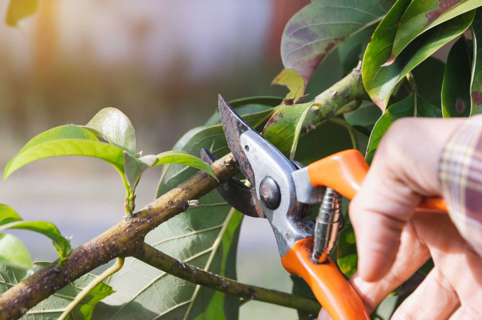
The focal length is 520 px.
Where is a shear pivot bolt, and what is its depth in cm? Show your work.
Pixel: (270, 193)
Edge pixels: (266, 177), (273, 208)
Apparent span = sqrt((273 - 266)^2 + (208 - 177)^2) = 32 px
Actual span: about 1.6 cm
Depth = focal length * actual span / apparent span = 520 * 1.6 / 32 = 26.0 cm
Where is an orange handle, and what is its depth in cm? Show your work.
Pixel: (353, 176)
Edge pixels: (308, 165), (445, 207)
Apparent span = sqrt((445 - 308)^2 + (207 - 165)^2) = 143 px
Actual span: about 6.3 cm
Depth = focal length * actual span / apparent span = 520 * 6.3 / 143 = 22.9 cm
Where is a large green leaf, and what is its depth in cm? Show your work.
Pixel: (65, 147)
Edge pixels: (7, 163), (120, 148)
Apparent span = sqrt((120 - 7)^2 + (163 - 148)^2) = 114 px
Actual span: about 4.8 cm
Depth = focal length * actual span / apparent span = 520 * 4.8 / 114 = 21.9 cm
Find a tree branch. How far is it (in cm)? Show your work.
Pixel: (221, 281)
Edge pixels: (134, 255), (317, 311)
Apparent span = sqrt((317 - 134)^2 + (311 - 255)^2) = 191 px
Actual span: about 10.7 cm
Depth = focal length * actual span / apparent span = 520 * 10.7 / 191 = 29.1 cm
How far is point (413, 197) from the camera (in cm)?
19.9
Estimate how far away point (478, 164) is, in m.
0.180
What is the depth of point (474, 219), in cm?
18.6
